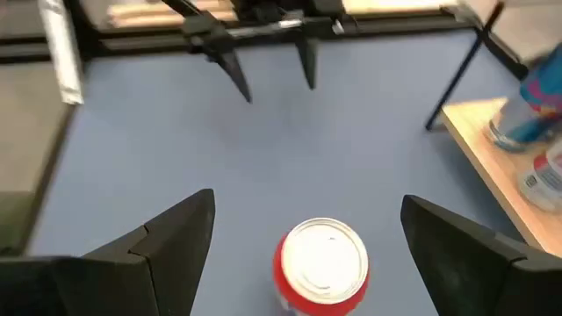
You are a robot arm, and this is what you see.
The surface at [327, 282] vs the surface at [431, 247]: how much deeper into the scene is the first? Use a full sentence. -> The extra depth of the surface at [327, 282] over the surface at [431, 247] is 9.2 cm.
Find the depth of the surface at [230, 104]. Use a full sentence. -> The depth of the surface at [230, 104] is 43.5 cm.
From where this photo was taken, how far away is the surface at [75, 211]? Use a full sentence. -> The surface at [75, 211] appears at a camera distance of 32.3 cm.
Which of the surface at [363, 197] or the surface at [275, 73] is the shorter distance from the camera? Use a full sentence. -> Depth-wise, of the surface at [363, 197] and the surface at [275, 73], the nearer is the surface at [363, 197].
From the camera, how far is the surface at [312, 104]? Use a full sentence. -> The scene depth at the surface at [312, 104] is 44.1 cm.
